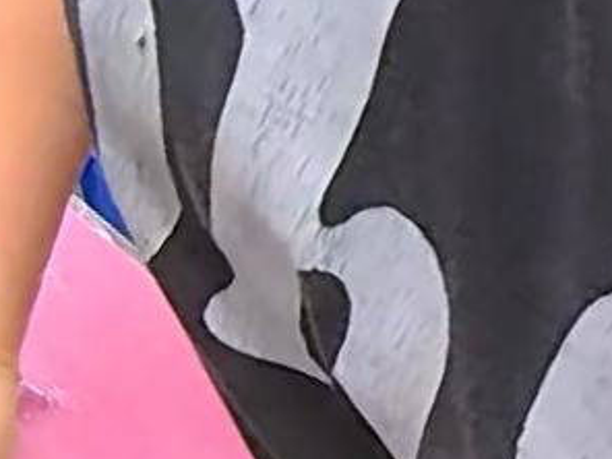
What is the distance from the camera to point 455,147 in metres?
0.17

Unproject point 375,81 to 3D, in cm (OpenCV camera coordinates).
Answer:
(1.0, -2.3, 18.8)

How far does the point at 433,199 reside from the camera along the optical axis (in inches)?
7.23

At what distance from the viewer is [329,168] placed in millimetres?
201

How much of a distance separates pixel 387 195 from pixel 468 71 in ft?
0.11

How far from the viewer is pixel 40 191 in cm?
46.0

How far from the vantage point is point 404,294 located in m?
0.20

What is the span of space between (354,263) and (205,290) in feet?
0.21

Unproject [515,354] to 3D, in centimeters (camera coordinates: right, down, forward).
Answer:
(2.9, 1.7, 17.4)

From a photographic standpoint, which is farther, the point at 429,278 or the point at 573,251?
the point at 429,278

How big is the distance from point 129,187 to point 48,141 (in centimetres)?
21.5

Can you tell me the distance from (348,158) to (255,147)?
1.7cm

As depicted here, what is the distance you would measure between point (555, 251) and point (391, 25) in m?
0.04

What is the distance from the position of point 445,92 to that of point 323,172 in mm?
35

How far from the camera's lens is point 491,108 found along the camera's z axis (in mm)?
165

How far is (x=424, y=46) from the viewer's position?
0.17 metres

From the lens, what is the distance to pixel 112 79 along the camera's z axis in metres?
0.23

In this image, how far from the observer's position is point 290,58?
7.71 inches

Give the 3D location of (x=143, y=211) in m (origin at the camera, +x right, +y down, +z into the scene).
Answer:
(-0.034, -0.004, 0.253)
